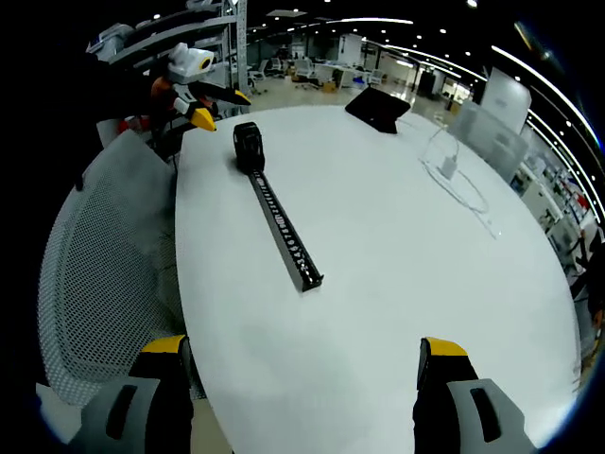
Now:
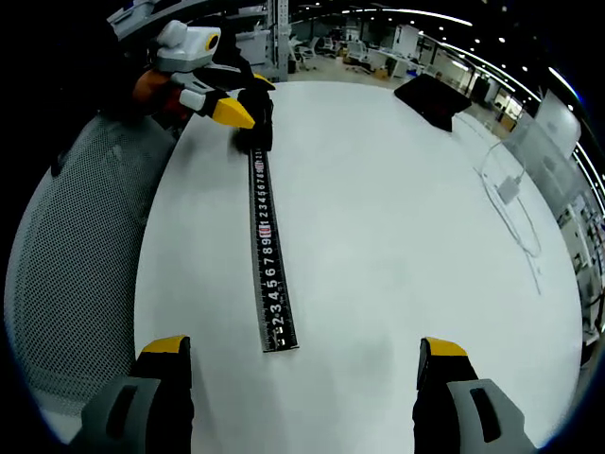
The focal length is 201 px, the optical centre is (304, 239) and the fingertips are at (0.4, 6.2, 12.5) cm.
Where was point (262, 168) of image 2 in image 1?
[263, 183]
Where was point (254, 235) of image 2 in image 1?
[280, 238]
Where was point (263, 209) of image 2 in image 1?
[278, 217]
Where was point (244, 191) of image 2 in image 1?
[253, 202]
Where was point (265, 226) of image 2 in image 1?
[285, 230]
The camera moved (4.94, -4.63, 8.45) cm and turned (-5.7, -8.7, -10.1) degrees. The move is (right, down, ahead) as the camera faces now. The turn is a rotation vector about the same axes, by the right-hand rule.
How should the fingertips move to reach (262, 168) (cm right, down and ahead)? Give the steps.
Same point in image 1: (263, 183)
Lens distortion: small
With the camera's turn undone = (263, 183) rotated by (5.7, 8.7, 10.1) degrees = (305, 158)
Disparity in x = 305 - 262 = 43 px
Pixels from centre = 305 - 304 = 1 px
Depth = (focal length * move right - pixels from centre * move ahead) / disparity = (201 * 4.94 - 1 * 8.45) / 43 = (992.94 - 8.45) / 43 = 984.49 / 43 = 22.9 cm
Right of the camera ~ -5.2 cm
Down from the camera ~ -8.6 cm
Offset = (right, down, depth) - fingertips = (-5.2, -8.6, 22.9) - (0.4, 6.2, 12.5) = (-5.6, -14.8, 10.4) cm
Between the fingers? no
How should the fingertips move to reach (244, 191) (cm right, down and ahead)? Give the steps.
Same point in image 1: (253, 202)
Lens distortion: small
With the camera's turn undone = (253, 202) rotated by (5.7, 8.7, 10.1) degrees = (292, 176)
Disparity in x = 292 - 244 = 48 px
Pixels from centre = 292 - 304 = -12 px
Depth = (focal length * move right - pixels from centre * move ahead) / disparity = (201 * 4.94 - (-12) * 8.45) / 48 = (992.94 - (-101.4)) / 48 = 1094.34 / 48 = 22.8 cm
Right of the camera ~ -7.2 cm
Down from the camera ~ -5.8 cm
Offset = (right, down, depth) - fingertips = (-7.2, -5.8, 22.8) - (0.4, 6.2, 12.5) = (-7.6, -12.0, 10.3) cm
Between the fingers? no
